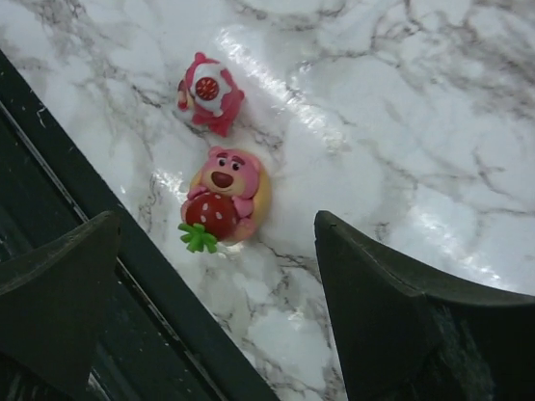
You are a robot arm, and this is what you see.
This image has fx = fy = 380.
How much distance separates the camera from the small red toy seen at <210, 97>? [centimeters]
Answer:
21.3 centimeters.
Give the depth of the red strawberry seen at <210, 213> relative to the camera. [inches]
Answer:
8.4 inches.
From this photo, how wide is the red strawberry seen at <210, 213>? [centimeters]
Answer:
3.0 centimeters.
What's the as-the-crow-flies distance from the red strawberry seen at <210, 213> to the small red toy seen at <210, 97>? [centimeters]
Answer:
6.5 centimeters.
